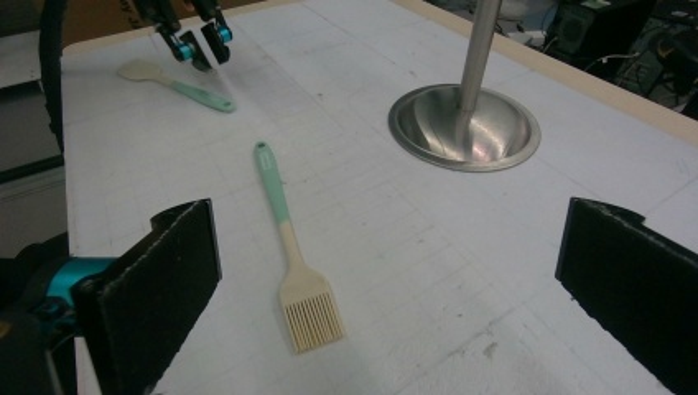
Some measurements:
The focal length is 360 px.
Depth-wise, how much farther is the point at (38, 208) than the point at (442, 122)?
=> by 78.6 centimeters
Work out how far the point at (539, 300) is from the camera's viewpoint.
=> 22.5 centimeters from the camera.
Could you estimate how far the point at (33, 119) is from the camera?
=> Approximately 149.6 centimeters.
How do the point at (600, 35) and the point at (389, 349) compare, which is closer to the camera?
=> That's the point at (389, 349).
